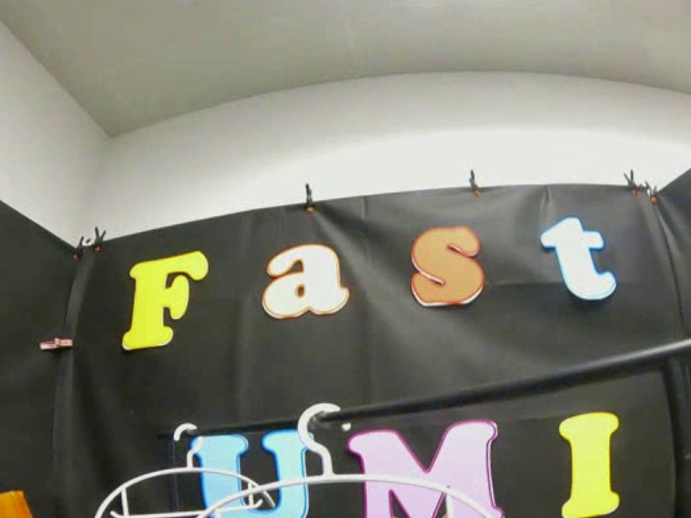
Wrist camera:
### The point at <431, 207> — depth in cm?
120.7

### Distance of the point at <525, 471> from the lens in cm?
77.8

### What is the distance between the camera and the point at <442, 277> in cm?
107.7

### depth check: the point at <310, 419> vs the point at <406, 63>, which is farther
point at <406, 63>

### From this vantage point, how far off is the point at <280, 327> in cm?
105.4

